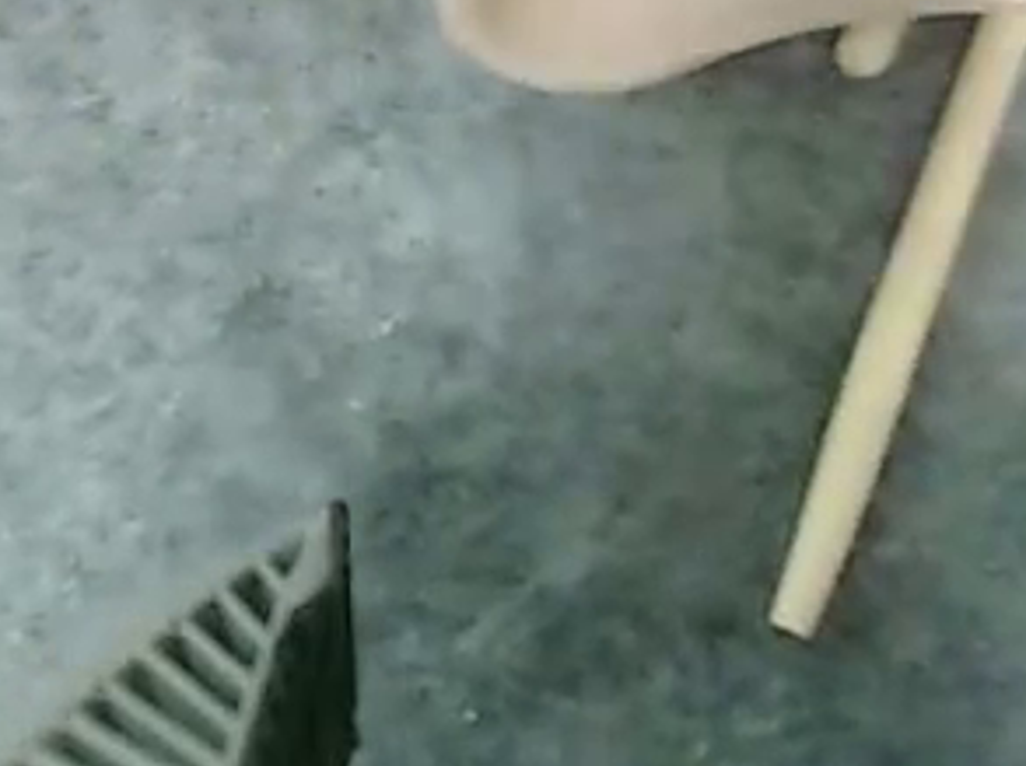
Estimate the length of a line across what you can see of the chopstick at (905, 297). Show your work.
Physical span ≈ 6.0 cm
Edge pixels: (787, 632), (1006, 16)
Apparent span = √((1006 - 787)² + (632 - 16)²) = 654 px
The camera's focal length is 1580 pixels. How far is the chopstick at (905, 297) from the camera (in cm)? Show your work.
Depth = focal length · physical span / apparent span = 1580 · 6.0 / 654 = 14.5 cm
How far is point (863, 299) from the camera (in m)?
0.14
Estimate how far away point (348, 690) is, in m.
0.12
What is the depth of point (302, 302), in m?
0.14
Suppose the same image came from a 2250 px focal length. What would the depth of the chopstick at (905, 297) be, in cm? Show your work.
Depth = focal length · physical span / apparent span = 2250 · 6.0 / 654 = 20.6 cm
